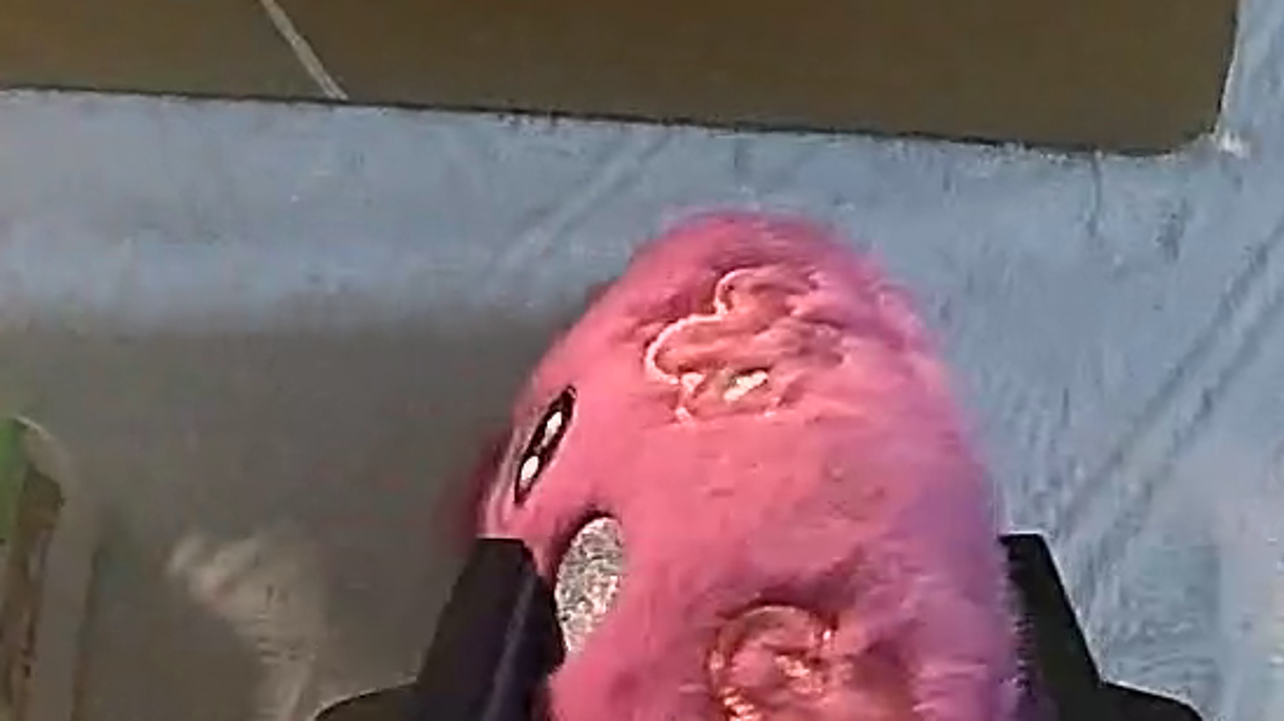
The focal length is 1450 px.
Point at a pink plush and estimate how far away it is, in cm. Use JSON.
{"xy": [791, 668], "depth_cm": 9.6}
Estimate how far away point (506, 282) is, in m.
0.17
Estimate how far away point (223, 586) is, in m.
0.15
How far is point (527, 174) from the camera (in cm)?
17.5
